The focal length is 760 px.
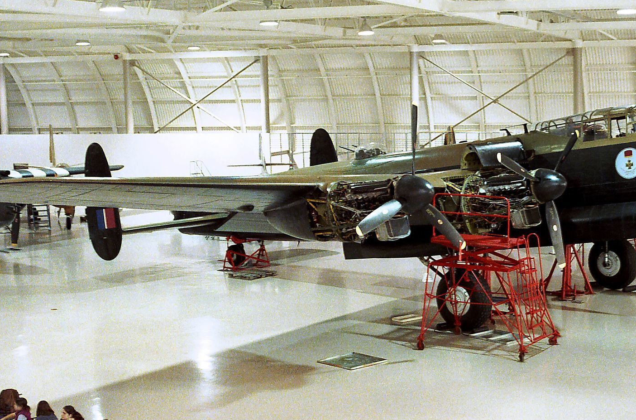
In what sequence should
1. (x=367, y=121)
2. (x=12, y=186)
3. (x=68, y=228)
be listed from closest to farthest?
(x=12, y=186), (x=68, y=228), (x=367, y=121)

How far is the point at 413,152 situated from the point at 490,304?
3.25m

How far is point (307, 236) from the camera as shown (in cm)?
1272

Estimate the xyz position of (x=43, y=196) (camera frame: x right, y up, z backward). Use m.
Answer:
(-4.01, 0.20, -11.33)

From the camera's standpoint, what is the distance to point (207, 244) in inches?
1071

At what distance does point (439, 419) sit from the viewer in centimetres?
1015

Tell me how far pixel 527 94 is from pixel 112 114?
2385 centimetres

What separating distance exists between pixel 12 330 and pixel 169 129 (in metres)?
29.6

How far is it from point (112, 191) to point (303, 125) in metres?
29.7

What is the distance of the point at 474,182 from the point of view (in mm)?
14277

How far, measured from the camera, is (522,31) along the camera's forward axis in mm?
30784

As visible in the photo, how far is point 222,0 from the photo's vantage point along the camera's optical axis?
29.2 m

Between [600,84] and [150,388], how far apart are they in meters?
27.7

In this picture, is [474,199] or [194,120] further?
[194,120]

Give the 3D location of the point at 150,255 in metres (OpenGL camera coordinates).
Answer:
(-5.38, -1.46, -24.79)

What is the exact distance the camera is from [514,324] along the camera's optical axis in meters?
14.5

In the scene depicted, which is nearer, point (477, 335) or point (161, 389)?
point (161, 389)

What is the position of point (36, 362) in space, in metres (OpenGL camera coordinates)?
(-4.83, -2.61, -13.40)

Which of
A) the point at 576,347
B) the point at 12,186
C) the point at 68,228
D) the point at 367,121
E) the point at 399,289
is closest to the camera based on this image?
the point at 12,186

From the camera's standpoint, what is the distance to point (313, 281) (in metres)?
20.0

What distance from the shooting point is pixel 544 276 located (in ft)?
64.0

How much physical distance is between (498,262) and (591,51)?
22.8m
